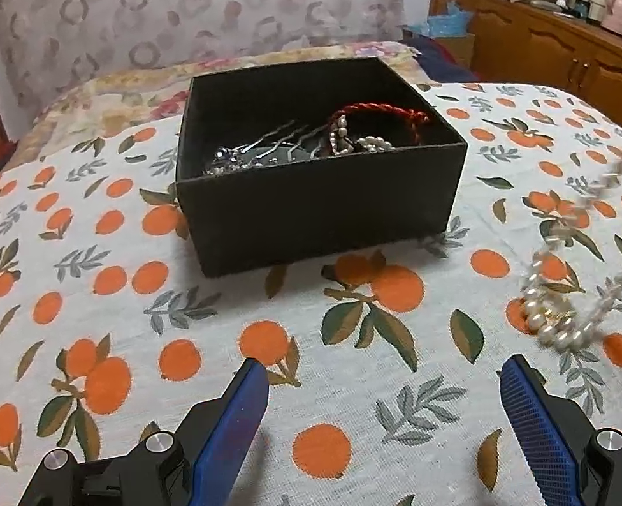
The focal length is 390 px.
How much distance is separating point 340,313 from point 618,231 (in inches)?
7.75

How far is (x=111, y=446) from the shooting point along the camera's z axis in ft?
0.423

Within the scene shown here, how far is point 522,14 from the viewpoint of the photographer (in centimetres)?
130.2

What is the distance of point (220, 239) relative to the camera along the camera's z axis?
0.171 meters

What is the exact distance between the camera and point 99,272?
0.194 metres

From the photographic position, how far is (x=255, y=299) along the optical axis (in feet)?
0.586

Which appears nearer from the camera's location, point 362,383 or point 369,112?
point 362,383

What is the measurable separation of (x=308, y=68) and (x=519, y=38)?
1669 mm

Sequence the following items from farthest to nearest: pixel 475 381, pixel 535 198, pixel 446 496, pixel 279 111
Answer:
pixel 279 111
pixel 535 198
pixel 475 381
pixel 446 496

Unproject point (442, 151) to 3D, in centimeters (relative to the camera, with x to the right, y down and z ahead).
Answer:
(5.7, -4.5, 16.2)

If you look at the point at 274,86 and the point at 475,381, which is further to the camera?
the point at 274,86

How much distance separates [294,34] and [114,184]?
197.8 centimetres

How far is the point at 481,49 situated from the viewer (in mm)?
1631

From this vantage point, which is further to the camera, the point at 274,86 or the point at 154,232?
the point at 274,86

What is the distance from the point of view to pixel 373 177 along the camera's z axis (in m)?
0.165

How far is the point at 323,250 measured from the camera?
0.193 metres

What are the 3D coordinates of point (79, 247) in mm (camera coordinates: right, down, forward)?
(-142, -4, 209)

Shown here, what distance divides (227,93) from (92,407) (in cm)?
19.9

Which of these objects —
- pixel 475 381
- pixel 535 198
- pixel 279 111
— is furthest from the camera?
pixel 279 111

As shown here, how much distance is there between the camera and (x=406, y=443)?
128mm

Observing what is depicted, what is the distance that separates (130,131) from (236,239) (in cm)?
21.0

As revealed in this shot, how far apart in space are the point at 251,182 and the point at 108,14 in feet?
6.677

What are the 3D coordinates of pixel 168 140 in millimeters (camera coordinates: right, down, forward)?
(-116, -88, 290)
